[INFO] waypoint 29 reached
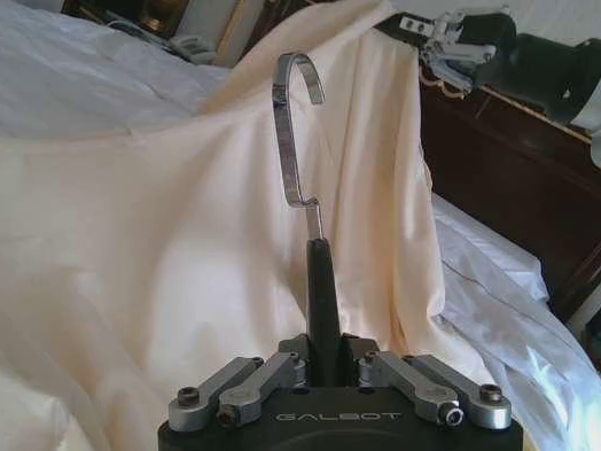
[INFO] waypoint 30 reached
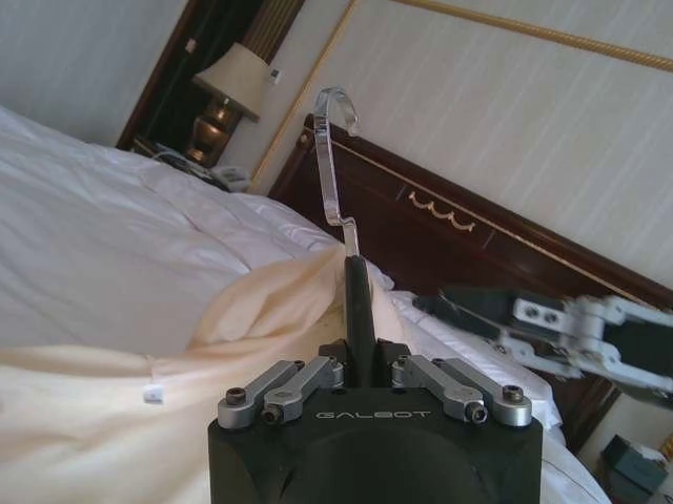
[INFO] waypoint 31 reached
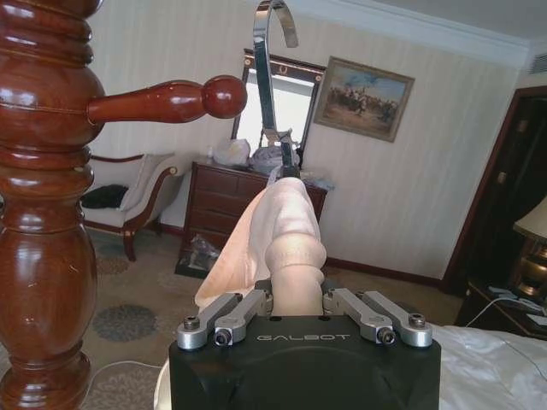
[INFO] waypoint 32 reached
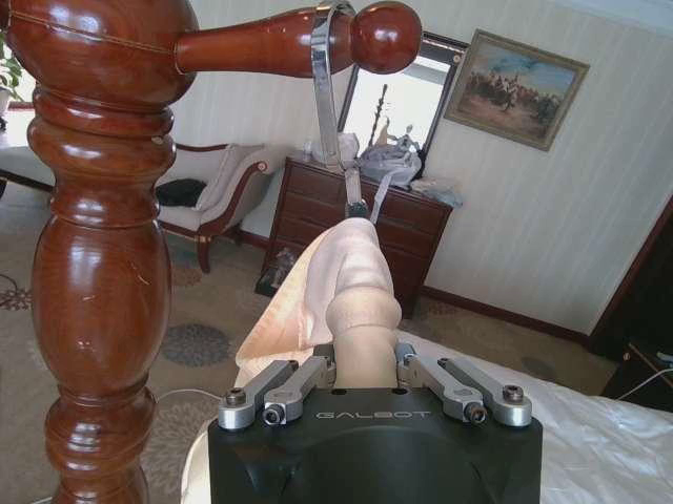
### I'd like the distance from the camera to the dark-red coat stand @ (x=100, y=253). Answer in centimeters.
23.5

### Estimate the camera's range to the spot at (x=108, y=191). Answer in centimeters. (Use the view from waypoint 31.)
284.7

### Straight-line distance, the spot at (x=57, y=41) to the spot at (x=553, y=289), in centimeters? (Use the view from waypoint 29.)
177.7

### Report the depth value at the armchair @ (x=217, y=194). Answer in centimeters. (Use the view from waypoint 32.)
272.1

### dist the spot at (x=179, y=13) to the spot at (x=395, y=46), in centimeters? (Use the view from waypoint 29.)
248.5

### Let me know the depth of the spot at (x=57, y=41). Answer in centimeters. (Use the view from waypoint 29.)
116.8

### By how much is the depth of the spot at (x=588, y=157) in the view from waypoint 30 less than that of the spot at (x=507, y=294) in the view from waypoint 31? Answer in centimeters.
48.4

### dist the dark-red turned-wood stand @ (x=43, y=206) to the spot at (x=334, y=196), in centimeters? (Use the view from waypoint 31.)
327.9

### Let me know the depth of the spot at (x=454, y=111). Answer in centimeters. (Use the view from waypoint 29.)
183.8

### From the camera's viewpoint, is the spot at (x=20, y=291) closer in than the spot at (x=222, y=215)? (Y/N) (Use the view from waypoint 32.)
Y

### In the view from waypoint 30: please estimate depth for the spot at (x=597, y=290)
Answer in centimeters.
157.8

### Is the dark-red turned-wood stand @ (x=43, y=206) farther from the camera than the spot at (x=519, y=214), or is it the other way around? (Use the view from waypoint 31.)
spot at (x=519, y=214)

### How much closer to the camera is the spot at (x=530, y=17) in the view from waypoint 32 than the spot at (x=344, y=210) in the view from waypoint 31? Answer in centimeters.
69.3

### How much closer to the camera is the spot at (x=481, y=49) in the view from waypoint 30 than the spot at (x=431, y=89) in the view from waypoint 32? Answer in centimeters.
96.3

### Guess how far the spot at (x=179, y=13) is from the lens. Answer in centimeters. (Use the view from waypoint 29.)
254.1

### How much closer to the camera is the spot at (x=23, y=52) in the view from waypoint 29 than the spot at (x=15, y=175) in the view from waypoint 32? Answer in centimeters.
185.4

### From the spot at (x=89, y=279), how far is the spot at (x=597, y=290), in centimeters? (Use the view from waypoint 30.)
167.7

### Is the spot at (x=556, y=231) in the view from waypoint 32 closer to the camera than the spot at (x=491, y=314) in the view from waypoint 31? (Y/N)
N

